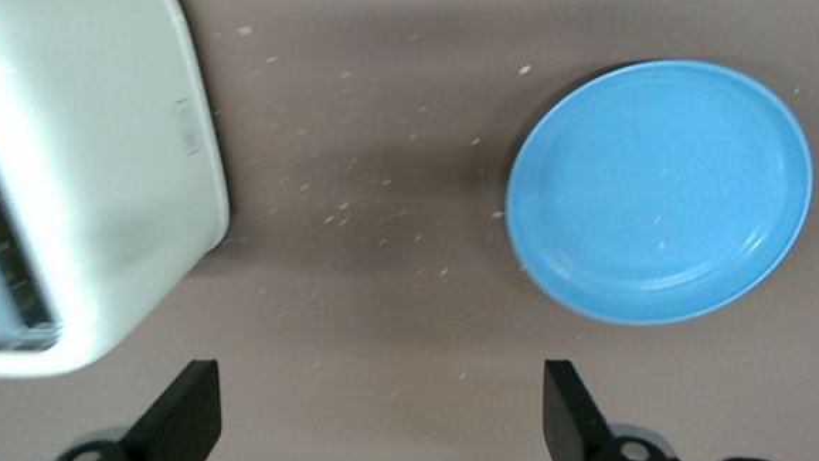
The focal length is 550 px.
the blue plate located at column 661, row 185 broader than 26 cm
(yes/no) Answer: no
